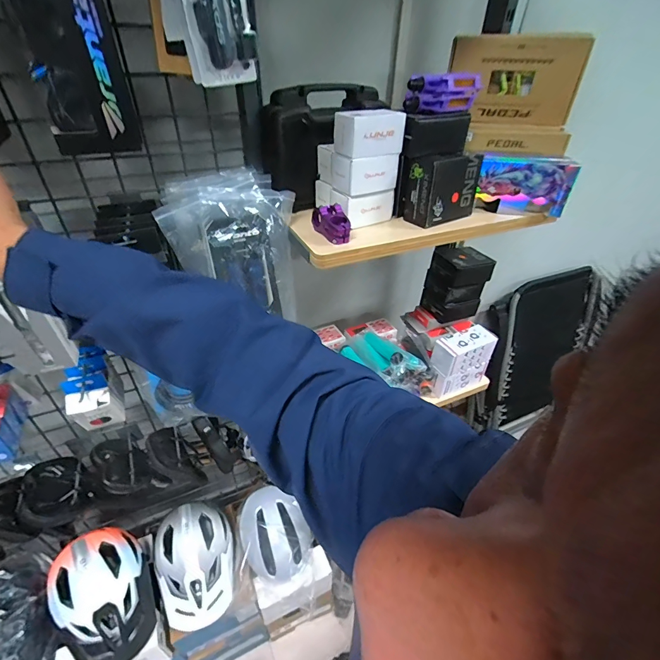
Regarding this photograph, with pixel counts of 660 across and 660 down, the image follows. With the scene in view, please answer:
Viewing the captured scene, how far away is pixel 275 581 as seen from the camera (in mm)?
1061

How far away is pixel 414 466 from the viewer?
0.25 m

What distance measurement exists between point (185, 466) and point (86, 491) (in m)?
0.23

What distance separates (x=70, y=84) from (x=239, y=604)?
4.021ft

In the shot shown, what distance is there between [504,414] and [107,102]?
1705mm

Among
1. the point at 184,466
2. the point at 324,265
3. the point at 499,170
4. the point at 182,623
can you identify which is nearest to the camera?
the point at 324,265

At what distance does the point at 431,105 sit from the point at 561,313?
117.9 cm

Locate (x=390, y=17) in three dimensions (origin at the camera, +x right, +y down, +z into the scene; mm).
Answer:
(138, -712, 825)

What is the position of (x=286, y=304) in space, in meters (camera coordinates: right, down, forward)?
(-0.083, -0.048, 0.684)

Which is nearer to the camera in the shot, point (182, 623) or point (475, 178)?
point (475, 178)

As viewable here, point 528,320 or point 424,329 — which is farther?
point 528,320

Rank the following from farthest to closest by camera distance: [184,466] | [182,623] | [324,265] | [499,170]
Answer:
[182,623]
[184,466]
[499,170]
[324,265]

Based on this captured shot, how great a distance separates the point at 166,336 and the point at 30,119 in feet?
1.53

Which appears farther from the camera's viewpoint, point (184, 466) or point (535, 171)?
point (184, 466)

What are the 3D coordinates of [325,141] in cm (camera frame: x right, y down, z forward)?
(-0.9, -34.1, 65.5)

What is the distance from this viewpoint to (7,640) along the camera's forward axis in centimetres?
85.0

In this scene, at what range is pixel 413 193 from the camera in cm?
64.3

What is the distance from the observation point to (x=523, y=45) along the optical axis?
0.63 metres

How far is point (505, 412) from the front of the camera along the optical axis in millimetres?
1606

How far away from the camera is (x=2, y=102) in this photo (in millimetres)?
508

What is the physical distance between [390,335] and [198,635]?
1034mm

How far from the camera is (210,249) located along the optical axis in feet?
1.97

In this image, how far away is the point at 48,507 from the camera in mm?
768
